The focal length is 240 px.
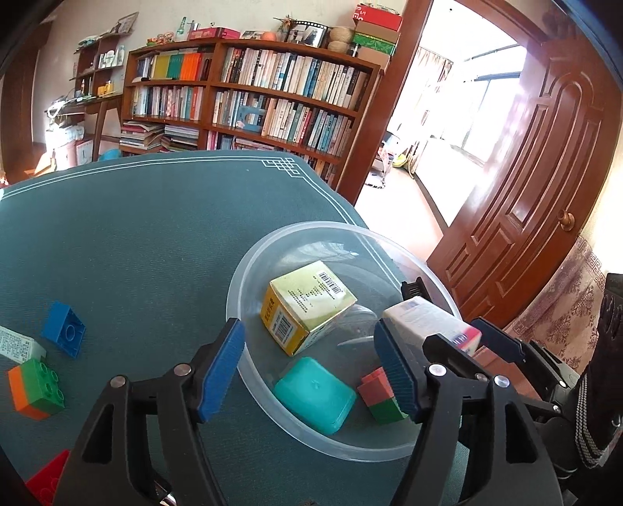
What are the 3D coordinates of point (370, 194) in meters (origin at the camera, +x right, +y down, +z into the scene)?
(0.702, -0.731, 2.544)

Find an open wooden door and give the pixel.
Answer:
[526, 187]

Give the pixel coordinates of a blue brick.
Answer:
(64, 335)

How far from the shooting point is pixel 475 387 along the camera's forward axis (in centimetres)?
6.3

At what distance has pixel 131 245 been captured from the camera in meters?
0.197

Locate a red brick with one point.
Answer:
(47,479)

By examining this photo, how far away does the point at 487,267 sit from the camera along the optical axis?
0.955 m

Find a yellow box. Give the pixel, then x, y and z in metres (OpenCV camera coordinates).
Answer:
(308, 308), at (0.000, 0.031, 0.151)

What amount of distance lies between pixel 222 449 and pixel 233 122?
4.443 feet

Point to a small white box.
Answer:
(16, 345)

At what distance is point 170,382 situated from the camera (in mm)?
64

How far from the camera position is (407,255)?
256 millimetres

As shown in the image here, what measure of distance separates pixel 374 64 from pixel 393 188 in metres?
2.443

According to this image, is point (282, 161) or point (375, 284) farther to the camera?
point (282, 161)

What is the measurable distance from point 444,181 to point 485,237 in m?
2.318

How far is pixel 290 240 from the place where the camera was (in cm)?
21.9

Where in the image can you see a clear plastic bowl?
(249, 269)

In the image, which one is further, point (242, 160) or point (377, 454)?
point (242, 160)

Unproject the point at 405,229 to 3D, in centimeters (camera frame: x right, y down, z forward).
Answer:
(94.4, -28.9, 215.7)

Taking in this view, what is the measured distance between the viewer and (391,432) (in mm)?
143

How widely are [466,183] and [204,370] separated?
3.143 meters

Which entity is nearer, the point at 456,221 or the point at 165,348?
the point at 165,348

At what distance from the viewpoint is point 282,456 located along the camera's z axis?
118 millimetres
